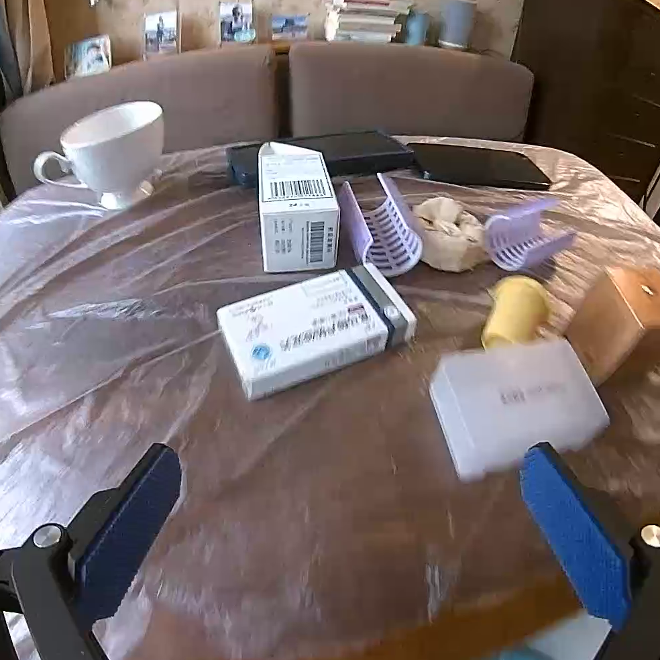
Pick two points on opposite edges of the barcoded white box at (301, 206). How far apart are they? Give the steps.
Physical size ≈ 4.3 cm
Opposite edges: (258, 209), (337, 204)
Size in the image = √((337 - 258)² + (209 - 204)²) = 79 px
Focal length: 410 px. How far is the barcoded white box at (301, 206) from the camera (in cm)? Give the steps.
Distance = focal length · physical size / size in the image = 410 · 4.3 / 79 = 22.3 cm
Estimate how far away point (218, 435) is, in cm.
17.2
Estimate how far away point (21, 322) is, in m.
0.199
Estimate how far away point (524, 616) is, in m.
0.129
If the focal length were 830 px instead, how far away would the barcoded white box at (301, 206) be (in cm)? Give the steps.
Distance = focal length · physical size / size in the image = 830 · 4.3 / 79 = 45.2 cm
